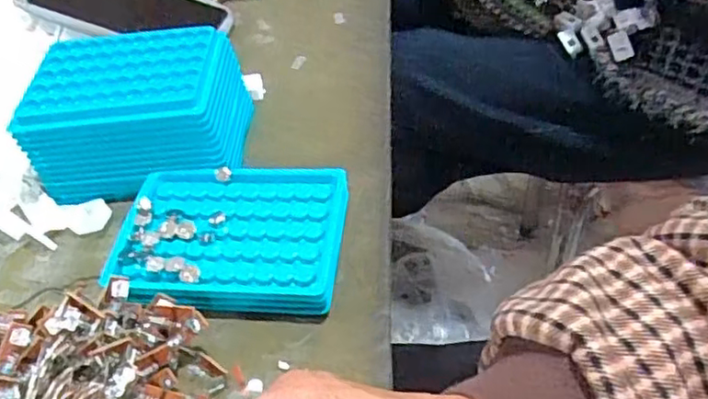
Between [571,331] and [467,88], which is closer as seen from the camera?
[571,331]

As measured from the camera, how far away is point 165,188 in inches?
16.57

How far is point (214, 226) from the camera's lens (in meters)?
0.389

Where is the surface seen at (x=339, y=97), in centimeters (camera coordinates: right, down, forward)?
(-1.1, -7.9, 49.8)

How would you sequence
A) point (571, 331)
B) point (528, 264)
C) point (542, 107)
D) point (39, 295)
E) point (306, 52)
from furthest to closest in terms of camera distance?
point (528, 264)
point (542, 107)
point (306, 52)
point (39, 295)
point (571, 331)

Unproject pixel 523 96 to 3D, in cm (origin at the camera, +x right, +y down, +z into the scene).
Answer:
(17.5, -10.6, 65.8)

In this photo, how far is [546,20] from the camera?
667 mm

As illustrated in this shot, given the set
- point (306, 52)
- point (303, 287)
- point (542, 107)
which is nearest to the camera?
point (303, 287)

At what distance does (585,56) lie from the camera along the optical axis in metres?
0.631

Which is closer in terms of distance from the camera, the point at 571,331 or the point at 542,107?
the point at 571,331

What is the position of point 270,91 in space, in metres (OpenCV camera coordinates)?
(-0.067, -0.087, 0.512)

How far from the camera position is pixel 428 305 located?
3.270ft

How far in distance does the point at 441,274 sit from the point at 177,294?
0.714m

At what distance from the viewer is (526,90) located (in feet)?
2.154

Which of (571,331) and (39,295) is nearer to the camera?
(571,331)

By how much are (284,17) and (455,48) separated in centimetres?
20.8

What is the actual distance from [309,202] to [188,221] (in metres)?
0.075

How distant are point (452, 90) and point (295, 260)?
14.59 inches

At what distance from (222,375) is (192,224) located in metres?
0.100

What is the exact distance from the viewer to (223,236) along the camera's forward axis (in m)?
0.385

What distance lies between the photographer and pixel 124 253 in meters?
0.380

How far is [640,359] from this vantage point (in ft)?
0.837

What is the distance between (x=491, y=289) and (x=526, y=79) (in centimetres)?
45.4
